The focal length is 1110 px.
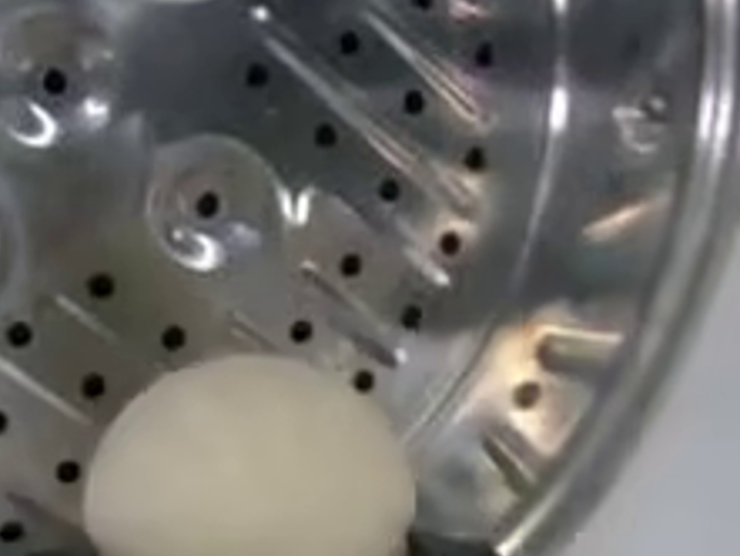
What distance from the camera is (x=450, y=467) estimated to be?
0.289 m

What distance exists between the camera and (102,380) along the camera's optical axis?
0.290m

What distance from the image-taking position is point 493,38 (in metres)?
0.315

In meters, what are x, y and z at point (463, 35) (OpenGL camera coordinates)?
(0.024, 0.066, -0.312)

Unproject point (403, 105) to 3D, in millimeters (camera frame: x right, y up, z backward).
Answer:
(8, 47, -307)

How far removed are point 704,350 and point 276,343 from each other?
0.298 m

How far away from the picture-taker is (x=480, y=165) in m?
0.320

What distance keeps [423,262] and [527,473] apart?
7.3 centimetres

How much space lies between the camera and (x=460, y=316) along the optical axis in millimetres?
318

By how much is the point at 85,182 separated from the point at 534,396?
0.413 feet

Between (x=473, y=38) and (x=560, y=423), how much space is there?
11.0cm

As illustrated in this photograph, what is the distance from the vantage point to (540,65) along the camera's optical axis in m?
0.320

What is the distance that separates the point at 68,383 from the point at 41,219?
0.144 ft

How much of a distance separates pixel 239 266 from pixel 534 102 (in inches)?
3.78

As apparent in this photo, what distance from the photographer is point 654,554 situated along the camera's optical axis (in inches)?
21.68

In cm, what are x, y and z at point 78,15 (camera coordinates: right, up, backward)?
(-7.2, 6.5, -26.8)

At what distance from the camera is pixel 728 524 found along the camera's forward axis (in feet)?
1.854

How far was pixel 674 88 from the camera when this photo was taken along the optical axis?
0.903ft
